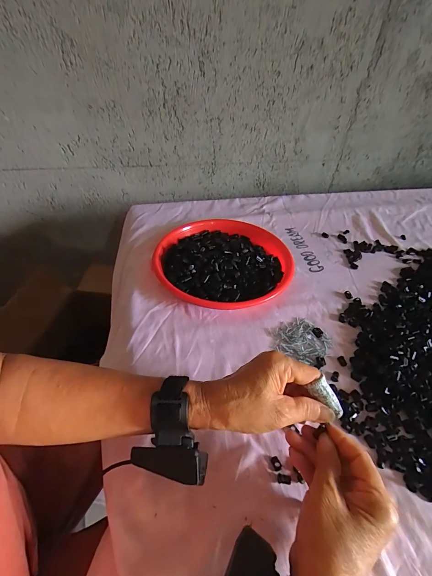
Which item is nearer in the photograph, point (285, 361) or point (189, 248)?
point (285, 361)

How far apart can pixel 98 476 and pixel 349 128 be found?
107.2 centimetres

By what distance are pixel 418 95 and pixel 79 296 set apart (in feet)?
3.87

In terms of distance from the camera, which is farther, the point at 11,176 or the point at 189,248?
the point at 11,176

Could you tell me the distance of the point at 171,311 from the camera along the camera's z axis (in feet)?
1.56

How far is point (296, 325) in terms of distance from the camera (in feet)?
1.52

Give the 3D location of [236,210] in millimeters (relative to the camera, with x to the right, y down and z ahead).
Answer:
(51, -190, 713)

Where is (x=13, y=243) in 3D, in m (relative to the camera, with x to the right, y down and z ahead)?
(-0.643, -0.141, 0.922)

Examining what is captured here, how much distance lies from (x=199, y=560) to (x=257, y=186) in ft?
3.06

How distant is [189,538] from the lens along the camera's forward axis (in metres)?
0.27

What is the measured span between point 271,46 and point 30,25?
532mm

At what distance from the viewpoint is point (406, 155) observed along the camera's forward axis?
101.4cm

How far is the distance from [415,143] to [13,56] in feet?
3.83

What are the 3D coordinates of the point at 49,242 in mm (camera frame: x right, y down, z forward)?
(-544, -147, 952)

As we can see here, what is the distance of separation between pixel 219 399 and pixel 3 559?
0.687ft

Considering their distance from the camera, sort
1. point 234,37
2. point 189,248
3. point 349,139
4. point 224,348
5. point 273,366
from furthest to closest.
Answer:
point 349,139 > point 234,37 > point 189,248 > point 224,348 > point 273,366

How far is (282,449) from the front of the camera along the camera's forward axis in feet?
1.09

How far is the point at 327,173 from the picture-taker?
39.09 inches

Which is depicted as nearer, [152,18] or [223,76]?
[152,18]

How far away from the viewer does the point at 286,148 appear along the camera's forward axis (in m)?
0.90

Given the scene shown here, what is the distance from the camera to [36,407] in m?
0.27

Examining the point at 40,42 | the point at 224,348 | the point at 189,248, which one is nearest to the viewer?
the point at 224,348

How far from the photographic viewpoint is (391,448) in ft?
1.10
